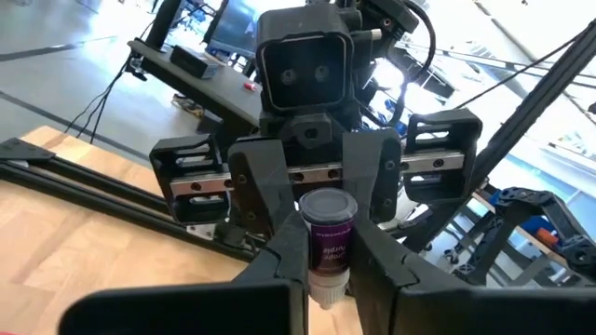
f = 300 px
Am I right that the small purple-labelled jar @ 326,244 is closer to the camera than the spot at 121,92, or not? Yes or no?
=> Yes
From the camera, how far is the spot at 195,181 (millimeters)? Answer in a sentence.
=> The spot at 195,181 has a depth from the camera of 179 mm.
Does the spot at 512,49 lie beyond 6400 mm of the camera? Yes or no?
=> No
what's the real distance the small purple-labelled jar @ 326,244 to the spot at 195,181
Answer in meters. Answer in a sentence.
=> A straight line from the small purple-labelled jar @ 326,244 to the spot at 195,181 would be 0.113 m long.
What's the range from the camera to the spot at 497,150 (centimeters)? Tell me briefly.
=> The depth of the spot at 497,150 is 56.6 cm.
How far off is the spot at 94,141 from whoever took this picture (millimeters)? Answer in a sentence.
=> The z-distance from the camera to the spot at 94,141 is 2012 mm.
